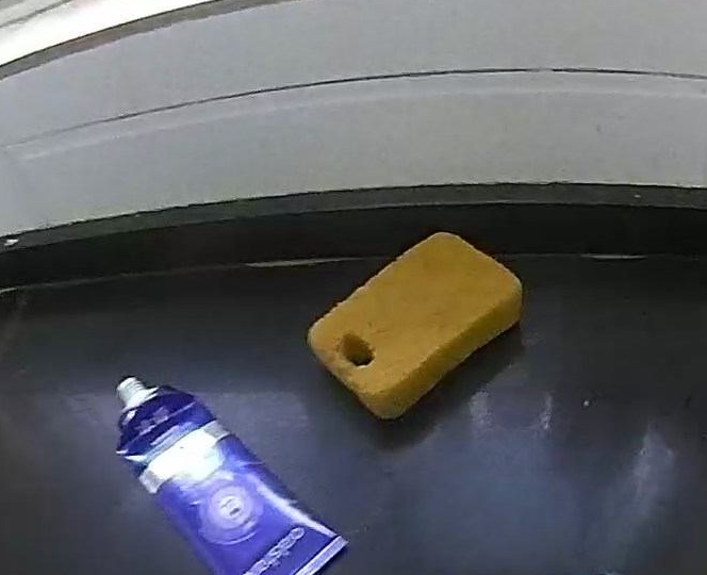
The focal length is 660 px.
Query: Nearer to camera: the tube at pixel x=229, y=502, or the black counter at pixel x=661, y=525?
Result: Closer: the black counter
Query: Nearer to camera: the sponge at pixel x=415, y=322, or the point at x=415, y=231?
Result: Closer: the sponge at pixel x=415, y=322
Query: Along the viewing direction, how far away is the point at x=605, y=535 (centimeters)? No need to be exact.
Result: It's 26 centimeters away.
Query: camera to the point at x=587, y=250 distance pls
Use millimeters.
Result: I'd say 374 millimeters.
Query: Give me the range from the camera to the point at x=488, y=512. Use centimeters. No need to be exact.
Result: Depth: 28 centimeters.
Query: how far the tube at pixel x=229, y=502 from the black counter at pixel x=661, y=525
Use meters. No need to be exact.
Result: About 0.20 meters.
